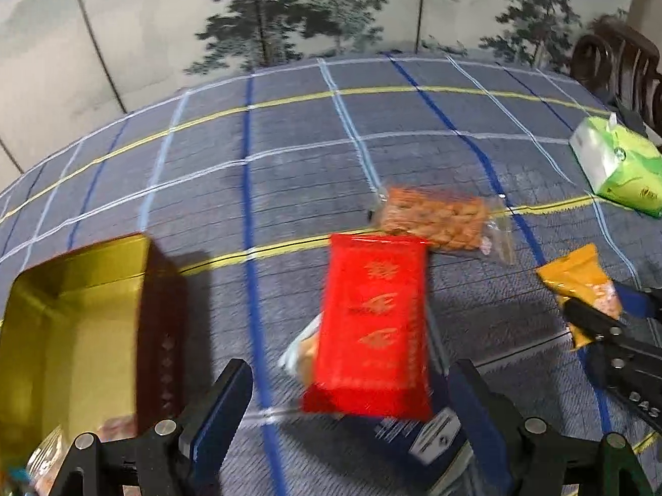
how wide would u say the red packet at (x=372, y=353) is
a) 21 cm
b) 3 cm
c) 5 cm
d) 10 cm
c)
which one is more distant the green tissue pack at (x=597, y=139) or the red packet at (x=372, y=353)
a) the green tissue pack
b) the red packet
a)
